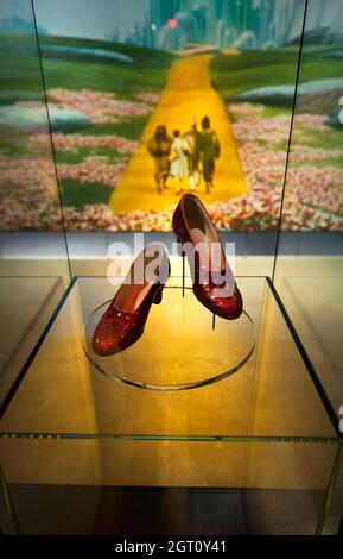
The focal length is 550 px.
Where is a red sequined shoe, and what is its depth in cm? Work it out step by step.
Location: (207, 258)
Opposite edges: (183, 195), (230, 319)
Span in pixels = sqrt((230 - 183)**2 + (319 - 195)**2) = 133 px
True span ~ 24.6 cm
Depth = focal length * true span / span in pixels = 550 * 24.6 / 133 = 101.7 cm
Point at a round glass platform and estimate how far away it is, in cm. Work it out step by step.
Location: (177, 345)
Opposite edges: (86, 353), (254, 338)
Span in pixels = sqrt((254 - 86)**2 + (353 - 338)**2) = 169 px
True span ~ 30.6 cm
Depth = focal length * true span / span in pixels = 550 * 30.6 / 169 = 99.6 cm
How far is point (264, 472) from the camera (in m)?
0.94
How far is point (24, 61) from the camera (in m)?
1.07
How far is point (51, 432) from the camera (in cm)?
80.5
